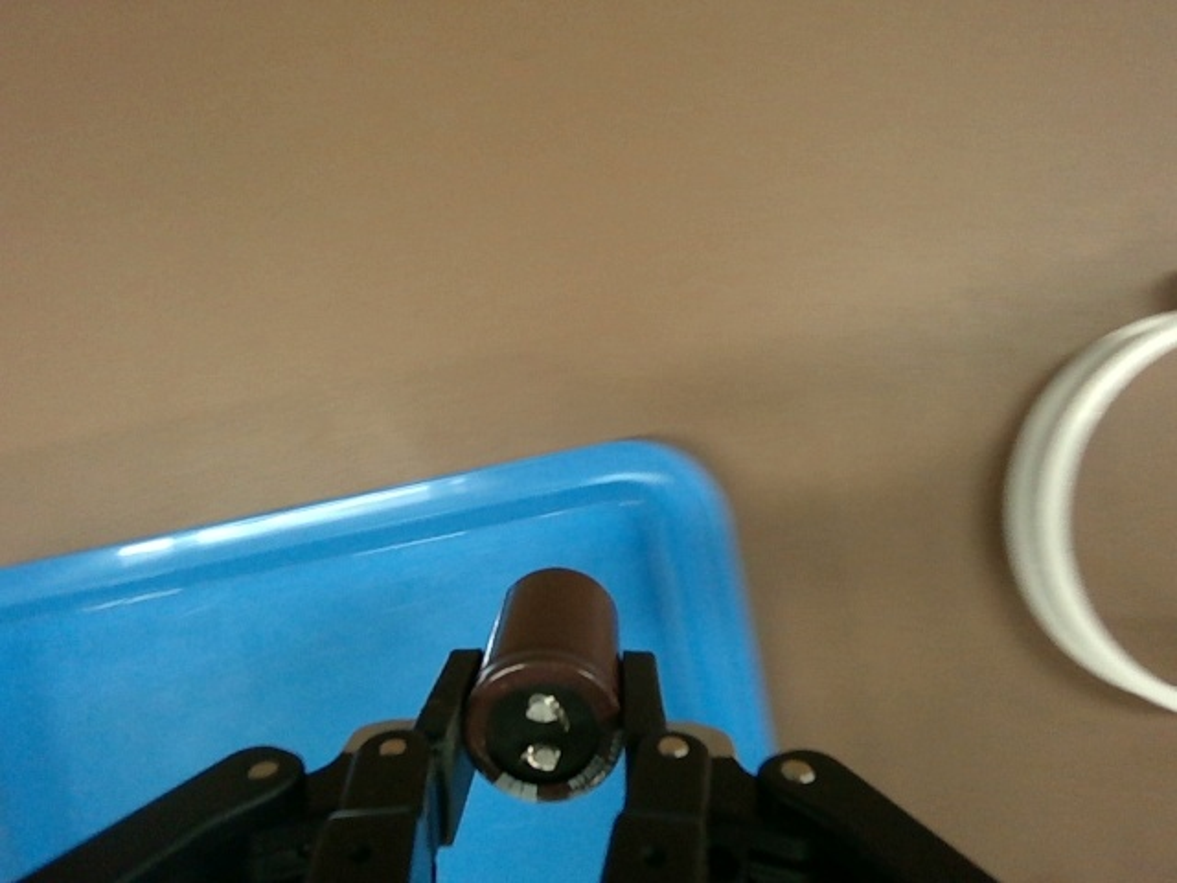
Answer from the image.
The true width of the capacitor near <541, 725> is 2.7 centimetres.
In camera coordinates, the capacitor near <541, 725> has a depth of 13.3 centimetres.
